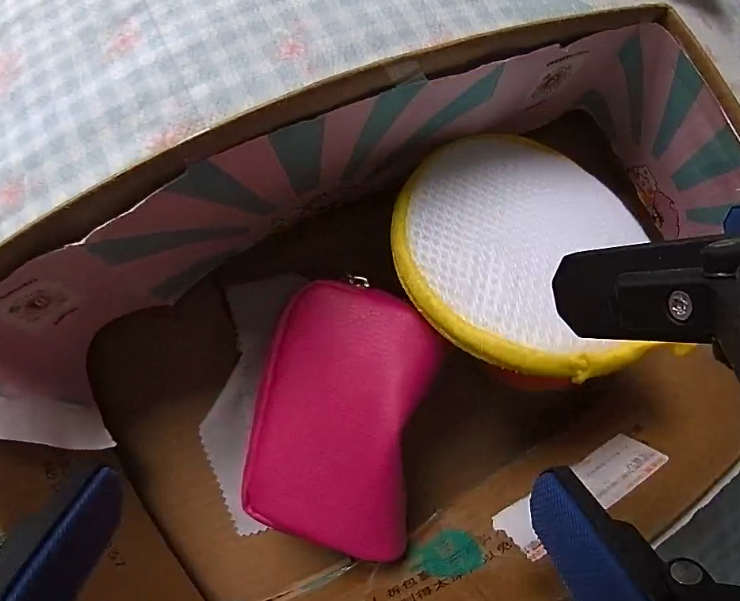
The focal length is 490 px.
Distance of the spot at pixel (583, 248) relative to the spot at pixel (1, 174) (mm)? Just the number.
293

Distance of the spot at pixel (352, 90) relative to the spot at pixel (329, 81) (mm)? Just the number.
9

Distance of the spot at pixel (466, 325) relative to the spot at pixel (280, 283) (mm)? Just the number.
92

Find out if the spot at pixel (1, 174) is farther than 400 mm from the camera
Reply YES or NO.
NO

